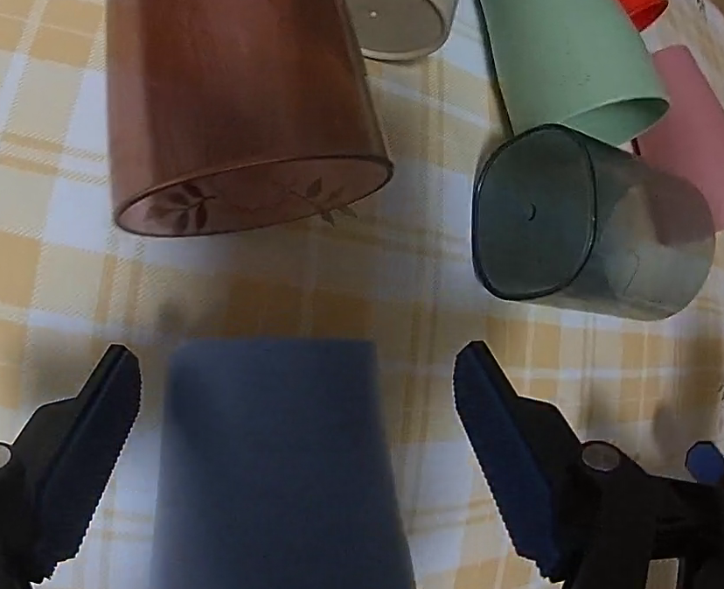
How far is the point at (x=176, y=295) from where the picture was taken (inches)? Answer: The distance between the lens and the point at (x=176, y=295) is 5.9 inches.
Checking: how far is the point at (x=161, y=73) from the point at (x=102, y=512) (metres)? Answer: The point at (x=102, y=512) lies at a distance from the point at (x=161, y=73) of about 0.121 metres.
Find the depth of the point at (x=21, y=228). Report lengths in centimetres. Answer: Measured from the camera, the point at (x=21, y=228) is 12.7 centimetres away.
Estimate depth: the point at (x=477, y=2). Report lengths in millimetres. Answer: Measured from the camera, the point at (x=477, y=2) is 228 millimetres away.
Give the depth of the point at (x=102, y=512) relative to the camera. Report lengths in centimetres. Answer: The z-distance from the camera to the point at (x=102, y=512) is 13.5 centimetres.
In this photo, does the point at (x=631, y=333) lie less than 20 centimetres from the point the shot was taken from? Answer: no
